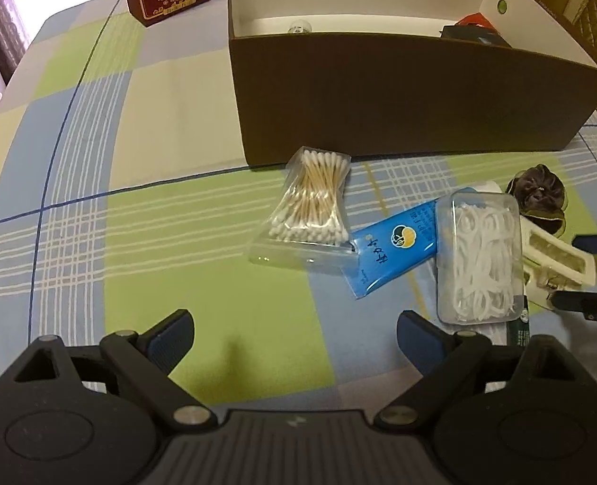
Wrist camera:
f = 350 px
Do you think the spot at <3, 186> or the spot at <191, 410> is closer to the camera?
spot at <191, 410>
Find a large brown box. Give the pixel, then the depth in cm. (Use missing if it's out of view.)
<393, 86>, 21.1 cm
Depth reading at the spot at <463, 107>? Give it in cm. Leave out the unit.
23.3
